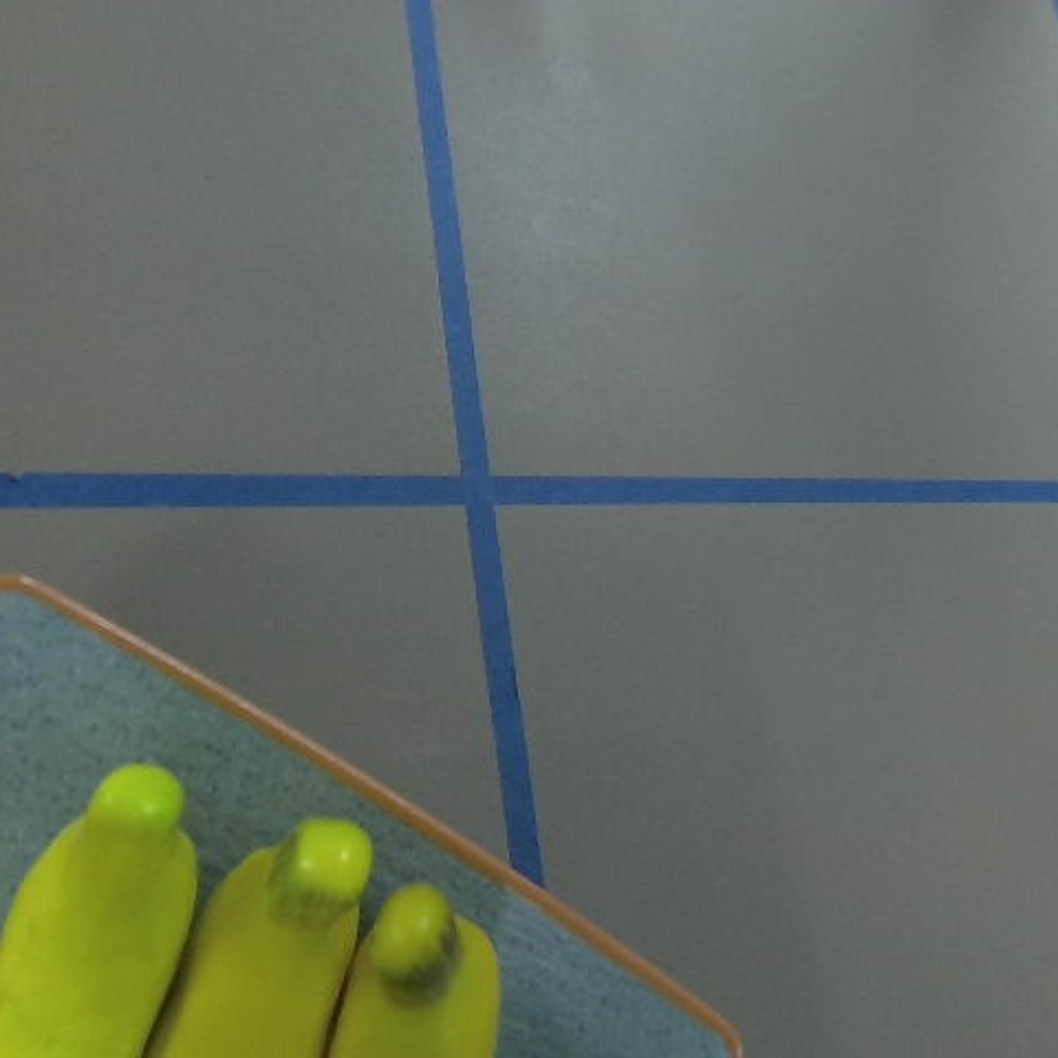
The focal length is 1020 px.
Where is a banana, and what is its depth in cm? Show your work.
Position in the image: (89, 948)
Edge pixels: (15, 895), (177, 964)
Span in the image = sqrt((177 - 15)**2 + (964 - 895)**2) = 176 px
Actual span ~ 3.2 cm
Depth = focal length * actual span / span in the image = 1020 * 3.2 / 176 = 18.5 cm
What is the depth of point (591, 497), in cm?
35.7
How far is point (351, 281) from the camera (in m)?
0.34
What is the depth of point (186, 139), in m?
0.33
